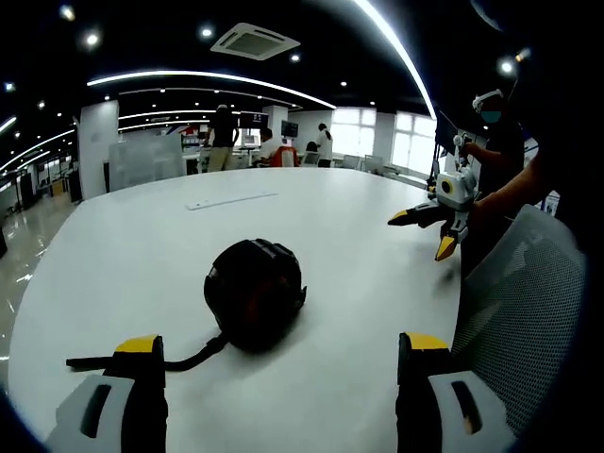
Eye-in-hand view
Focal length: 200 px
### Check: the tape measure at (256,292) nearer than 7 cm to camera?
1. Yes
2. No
2

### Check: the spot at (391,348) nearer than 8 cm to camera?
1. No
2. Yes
1

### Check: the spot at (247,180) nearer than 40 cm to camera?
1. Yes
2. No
2

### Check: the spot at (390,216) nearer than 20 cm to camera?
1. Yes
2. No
2

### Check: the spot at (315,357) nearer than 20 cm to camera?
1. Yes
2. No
1

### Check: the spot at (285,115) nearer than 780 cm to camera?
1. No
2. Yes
2

